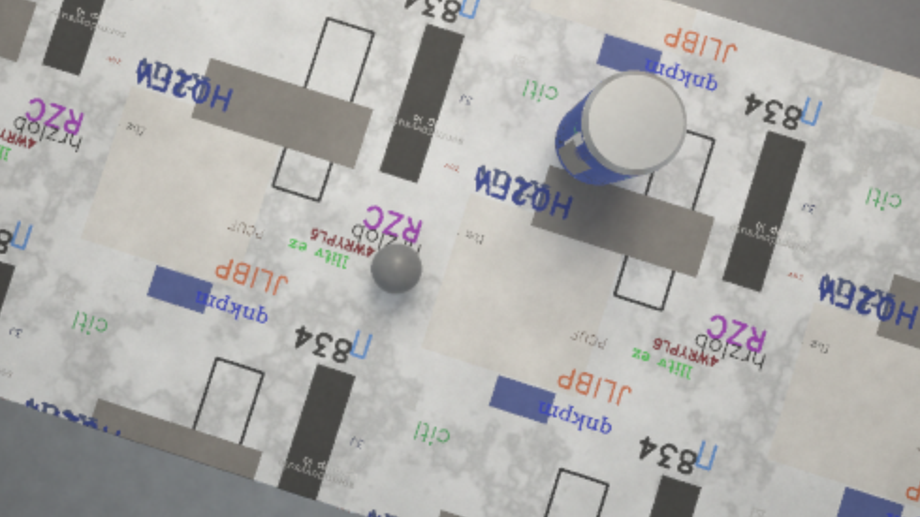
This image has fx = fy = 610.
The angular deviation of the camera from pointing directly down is 3°.
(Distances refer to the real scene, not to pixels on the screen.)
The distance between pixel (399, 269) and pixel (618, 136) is 0.196 m.
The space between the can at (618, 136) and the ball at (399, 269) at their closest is 0.145 m.
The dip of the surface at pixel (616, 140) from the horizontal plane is 0°.
